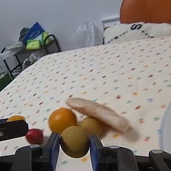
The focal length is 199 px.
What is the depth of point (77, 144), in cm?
12.7
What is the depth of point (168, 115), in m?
0.177
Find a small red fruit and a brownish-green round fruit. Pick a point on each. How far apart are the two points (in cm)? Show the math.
Small red fruit: at (34, 135), depth ~ 25.5 cm
Brownish-green round fruit: at (75, 141), depth ~ 12.7 cm
Gap across the image ~ 6.1 cm
Depth gap = 25.5 - 12.7 = 12.8 cm
Total distance = sqrt(gap across the image**2 + depth gap**2) = sqrt(6.1**2 + 12.8**2) = 14.2 cm
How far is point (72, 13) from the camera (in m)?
1.769
